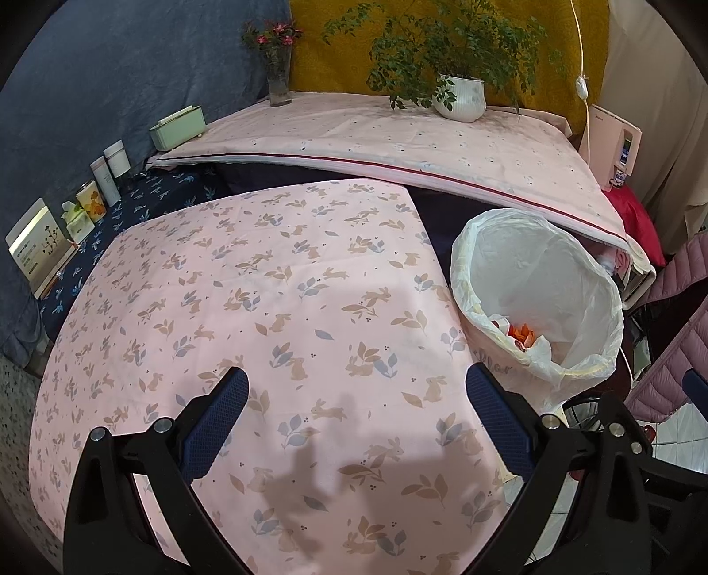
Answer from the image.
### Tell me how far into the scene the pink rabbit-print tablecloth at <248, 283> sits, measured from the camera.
0.314 meters

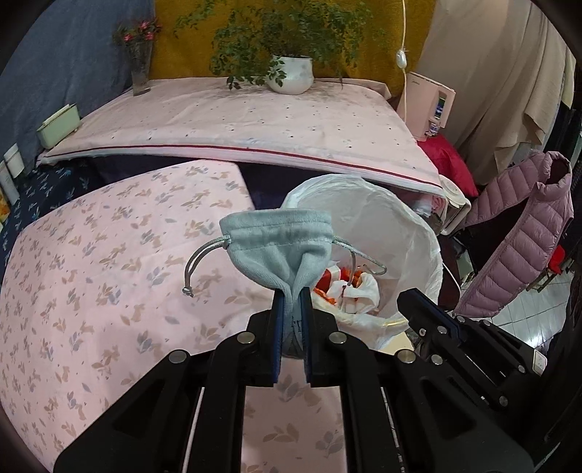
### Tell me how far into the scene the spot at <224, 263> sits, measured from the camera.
0.266 meters

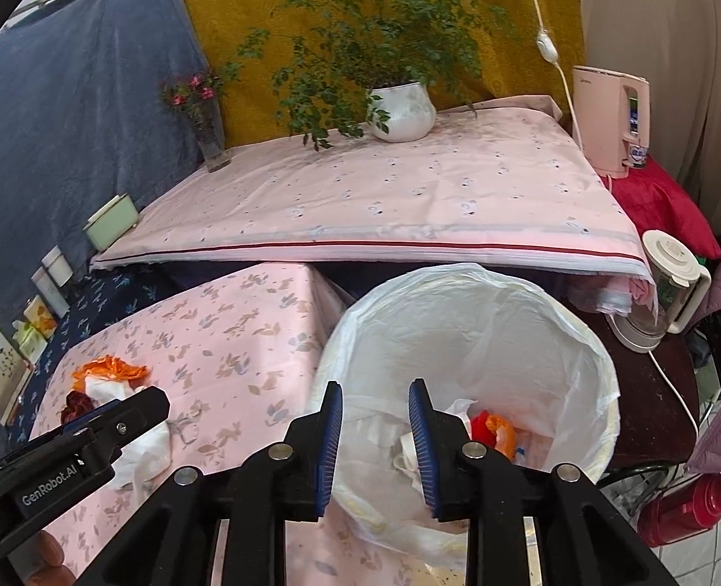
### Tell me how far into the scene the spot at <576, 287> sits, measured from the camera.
0.406 meters

